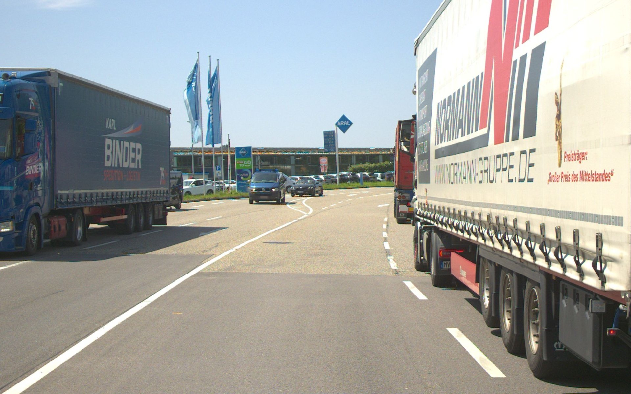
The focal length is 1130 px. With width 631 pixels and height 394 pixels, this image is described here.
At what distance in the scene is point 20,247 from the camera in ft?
73.4

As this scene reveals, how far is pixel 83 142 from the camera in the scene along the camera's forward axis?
26288 millimetres

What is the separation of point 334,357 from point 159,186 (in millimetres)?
25481

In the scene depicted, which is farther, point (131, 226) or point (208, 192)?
point (208, 192)

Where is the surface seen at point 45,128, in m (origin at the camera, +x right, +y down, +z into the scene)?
(-5.42, -1.29, 22.77)

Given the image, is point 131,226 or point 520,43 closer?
point 520,43

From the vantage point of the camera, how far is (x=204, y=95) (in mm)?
78308

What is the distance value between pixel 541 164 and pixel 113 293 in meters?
9.00

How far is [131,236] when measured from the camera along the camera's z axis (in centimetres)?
3071

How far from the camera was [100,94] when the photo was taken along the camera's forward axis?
2776 centimetres

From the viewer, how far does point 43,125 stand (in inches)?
897

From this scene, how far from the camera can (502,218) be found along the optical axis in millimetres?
10250

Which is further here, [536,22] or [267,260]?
[267,260]

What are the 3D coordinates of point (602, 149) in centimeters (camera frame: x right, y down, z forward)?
(164, -25, 640)

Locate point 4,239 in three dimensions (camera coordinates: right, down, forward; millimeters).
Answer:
(-6140, 913, 22386)

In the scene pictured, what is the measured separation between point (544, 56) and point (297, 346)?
12.9ft

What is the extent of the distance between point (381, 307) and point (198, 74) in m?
64.9

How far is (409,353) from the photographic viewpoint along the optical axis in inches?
400

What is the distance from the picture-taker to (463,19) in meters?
13.5

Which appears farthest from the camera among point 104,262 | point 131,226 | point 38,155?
point 131,226

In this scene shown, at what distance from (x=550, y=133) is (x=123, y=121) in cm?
2340

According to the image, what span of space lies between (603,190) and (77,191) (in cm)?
2068

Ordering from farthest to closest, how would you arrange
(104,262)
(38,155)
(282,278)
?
(38,155) > (104,262) > (282,278)
